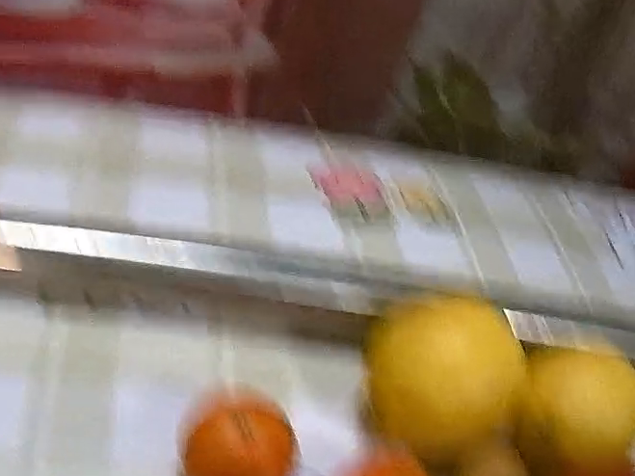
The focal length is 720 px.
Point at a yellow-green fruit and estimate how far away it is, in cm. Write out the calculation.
Pixel: (447, 358)
Edge pixels: (374, 421), (510, 327)
Apparent span = sqrt((510 - 374)**2 + (421 - 327)**2) = 165 px
Actual span ~ 6.0 cm
Depth = focal length * actual span / apparent span = 720 * 6.0 / 165 = 26.2 cm
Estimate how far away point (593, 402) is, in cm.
24.2
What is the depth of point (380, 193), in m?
0.384
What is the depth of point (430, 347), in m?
0.242
